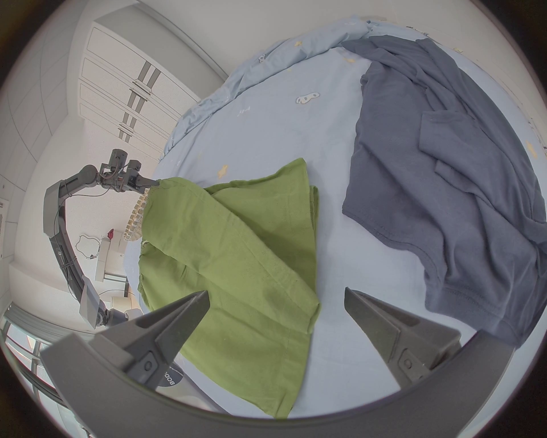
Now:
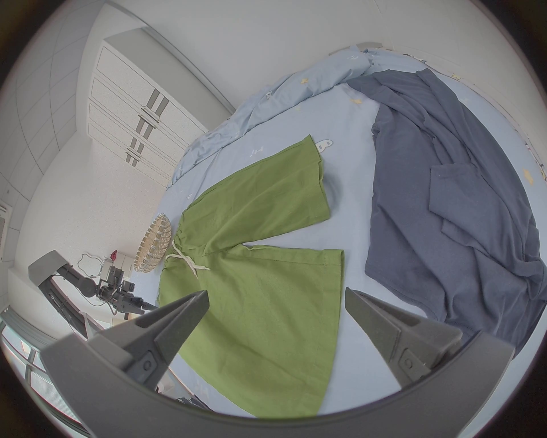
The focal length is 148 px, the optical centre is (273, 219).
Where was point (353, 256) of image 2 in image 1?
[330, 196]
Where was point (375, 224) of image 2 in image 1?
[356, 161]
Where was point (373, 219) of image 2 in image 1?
[354, 157]
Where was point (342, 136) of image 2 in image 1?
[330, 88]
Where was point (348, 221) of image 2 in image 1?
[327, 162]
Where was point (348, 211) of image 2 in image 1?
[328, 153]
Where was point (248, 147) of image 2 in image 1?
[236, 109]
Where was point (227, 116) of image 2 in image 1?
[221, 84]
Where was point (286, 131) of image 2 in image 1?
[275, 89]
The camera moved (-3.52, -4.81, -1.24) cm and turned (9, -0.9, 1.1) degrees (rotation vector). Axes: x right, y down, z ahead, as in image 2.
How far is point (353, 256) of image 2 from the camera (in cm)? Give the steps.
Same point in image 1: (330, 196)
Lens distortion: too large to triangulate
Estimated depth ~ 16.9 cm
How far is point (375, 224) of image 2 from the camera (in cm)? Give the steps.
Same point in image 1: (356, 161)
Lens distortion: too large to triangulate
Estimated depth ~ 16.1 cm
